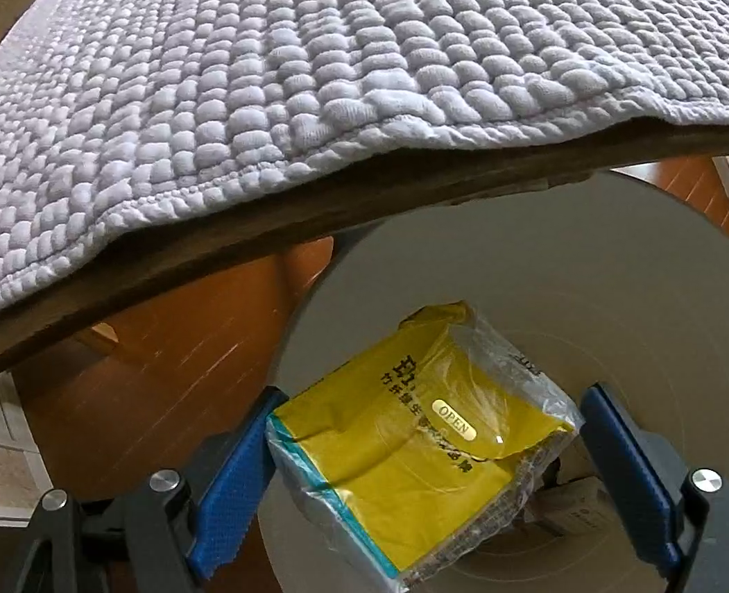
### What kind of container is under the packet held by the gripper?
Bin

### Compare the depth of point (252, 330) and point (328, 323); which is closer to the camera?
point (328, 323)

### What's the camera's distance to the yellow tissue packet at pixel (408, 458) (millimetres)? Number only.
92

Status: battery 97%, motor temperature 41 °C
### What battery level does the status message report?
97%

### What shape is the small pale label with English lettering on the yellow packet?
A rounded oblong

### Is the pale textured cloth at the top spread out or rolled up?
Spread out

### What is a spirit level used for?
It is used to check whether a surface is perfectly horizontal or vertical.

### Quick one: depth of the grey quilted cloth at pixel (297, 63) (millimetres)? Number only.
111

